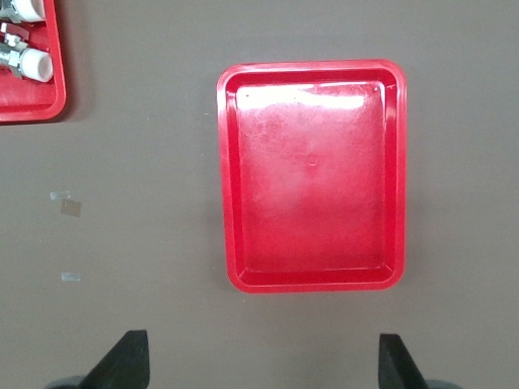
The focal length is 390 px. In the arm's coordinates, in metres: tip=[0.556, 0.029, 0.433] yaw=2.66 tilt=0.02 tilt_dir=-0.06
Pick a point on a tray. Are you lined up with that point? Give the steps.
Tray: at (312, 132)
Where the gripper would land: (289, 202)
Gap right in the picture ≈ 0.037 m
Gap up in the picture ≈ 0.105 m
Picture right, in the arm's axes = (cos(yaw), sin(yaw)) = (cos(2.66), sin(2.66)) = (-0.886, 0.463)
Picture up, in the arm's axes = (-sin(yaw), cos(yaw)) = (-0.463, -0.886)
Move = gap right · picture right + gap up · picture up = 0.037 · (-0.886, 0.463) + 0.105 · (-0.463, -0.886) = (-0.081, -0.076) m
Target = tip + move = (0.556, 0.029) + (-0.081, -0.076) = (0.475, -0.047) m
Distance to move = √((-0.081)² + (-0.076)²) = 0.111 m
Lined up (within 0.02 m)? 0.111 ≥ 0.02, so no
